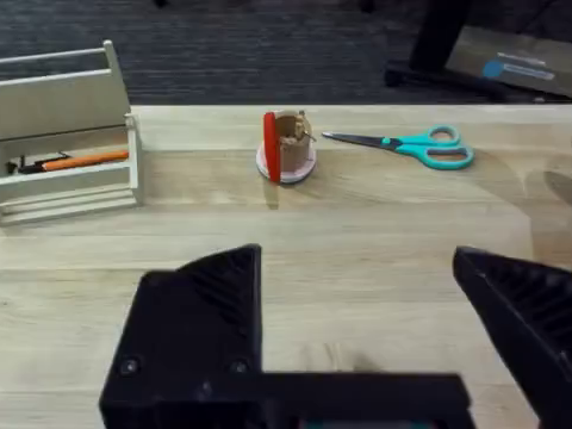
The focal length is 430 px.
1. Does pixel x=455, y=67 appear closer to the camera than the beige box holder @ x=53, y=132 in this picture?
nope
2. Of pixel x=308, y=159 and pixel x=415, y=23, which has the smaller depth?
pixel x=308, y=159
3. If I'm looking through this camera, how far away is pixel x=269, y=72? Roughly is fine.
7 ft
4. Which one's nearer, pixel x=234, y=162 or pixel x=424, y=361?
pixel x=424, y=361
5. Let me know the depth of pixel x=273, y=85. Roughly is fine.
6 ft
